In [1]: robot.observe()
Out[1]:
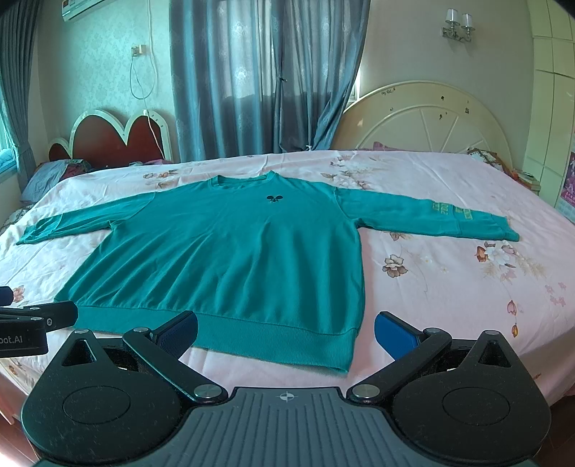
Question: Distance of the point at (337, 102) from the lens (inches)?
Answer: 66.7 in

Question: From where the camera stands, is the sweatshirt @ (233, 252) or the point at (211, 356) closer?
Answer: the point at (211, 356)

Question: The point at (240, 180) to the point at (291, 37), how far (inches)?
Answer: 57.0 in

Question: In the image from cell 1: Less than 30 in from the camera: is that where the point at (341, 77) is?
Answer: no

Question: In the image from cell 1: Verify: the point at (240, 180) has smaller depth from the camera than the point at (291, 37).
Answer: yes

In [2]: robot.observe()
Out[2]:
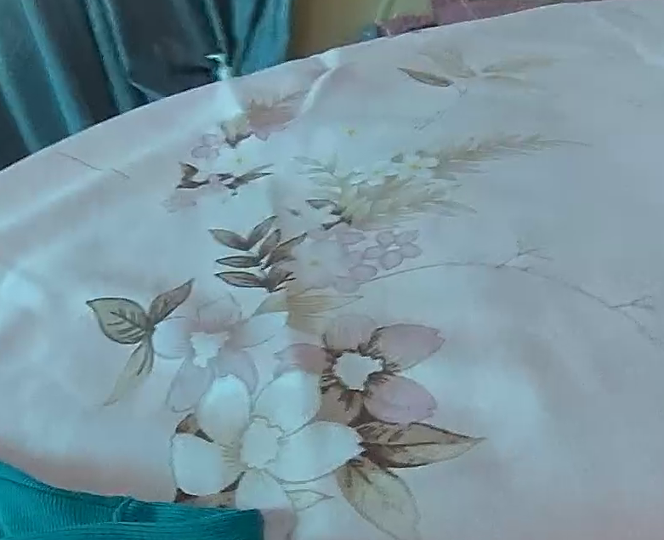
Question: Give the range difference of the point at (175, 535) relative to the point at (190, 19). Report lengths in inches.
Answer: -46.6 in

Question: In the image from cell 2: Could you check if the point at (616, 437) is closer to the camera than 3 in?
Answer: no

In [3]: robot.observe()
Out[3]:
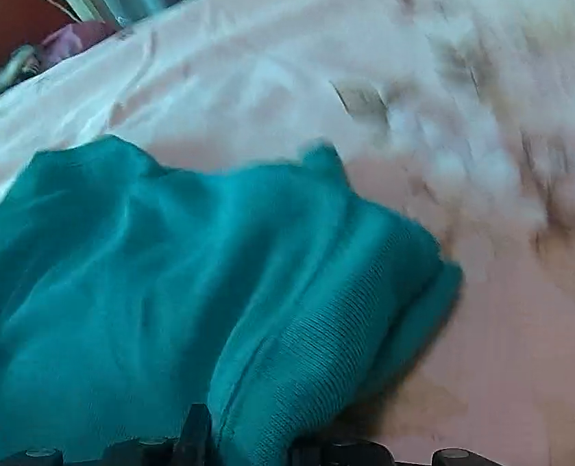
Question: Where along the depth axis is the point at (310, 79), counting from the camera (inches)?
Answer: 12.1 in

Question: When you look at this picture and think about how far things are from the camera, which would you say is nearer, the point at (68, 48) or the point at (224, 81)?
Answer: the point at (224, 81)

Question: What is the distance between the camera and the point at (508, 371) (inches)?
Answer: 6.1 in

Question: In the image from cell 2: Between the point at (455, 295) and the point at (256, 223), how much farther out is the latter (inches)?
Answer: 2.5 in

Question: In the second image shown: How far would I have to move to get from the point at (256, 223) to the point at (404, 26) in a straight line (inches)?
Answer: 49.4 in

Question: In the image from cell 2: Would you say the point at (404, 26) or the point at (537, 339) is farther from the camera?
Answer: the point at (404, 26)

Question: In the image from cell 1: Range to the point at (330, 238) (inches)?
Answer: 17.1 in

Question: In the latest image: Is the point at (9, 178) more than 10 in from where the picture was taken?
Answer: yes

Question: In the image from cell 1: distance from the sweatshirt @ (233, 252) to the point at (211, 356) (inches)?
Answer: 7.6 in

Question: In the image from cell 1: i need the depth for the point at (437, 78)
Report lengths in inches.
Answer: 62.4 in

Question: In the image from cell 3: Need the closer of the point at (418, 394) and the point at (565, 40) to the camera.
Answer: the point at (418, 394)

